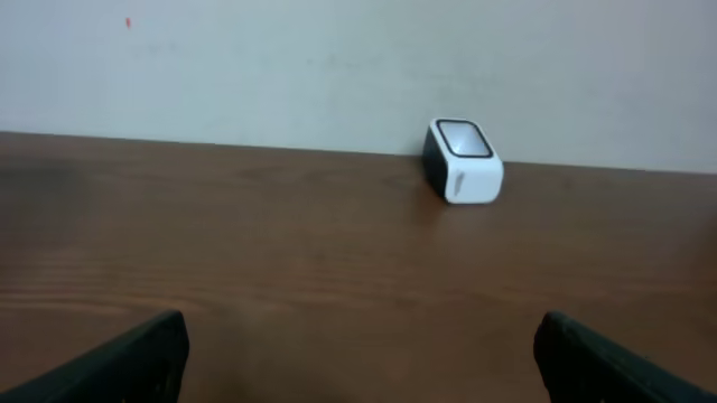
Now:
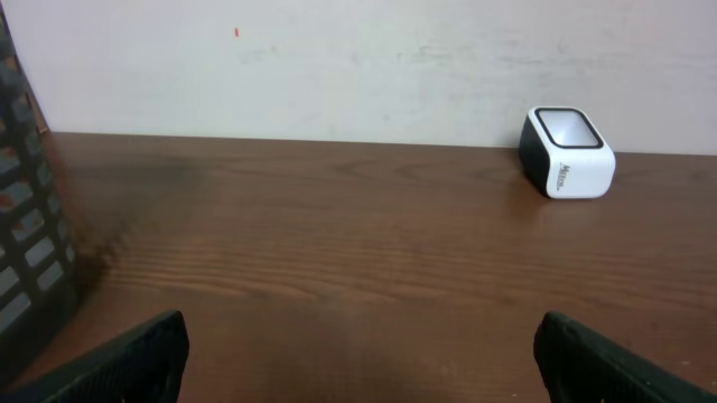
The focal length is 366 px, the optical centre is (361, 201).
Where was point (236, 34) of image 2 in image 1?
[128, 26]
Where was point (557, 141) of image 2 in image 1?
[454, 150]
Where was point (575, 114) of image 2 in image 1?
[470, 126]
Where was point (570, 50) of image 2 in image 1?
[465, 68]
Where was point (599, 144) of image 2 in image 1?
[490, 154]
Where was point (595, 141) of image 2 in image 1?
[486, 151]
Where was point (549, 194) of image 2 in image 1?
[448, 199]
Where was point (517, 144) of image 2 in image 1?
[420, 153]
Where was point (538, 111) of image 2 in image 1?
[438, 122]
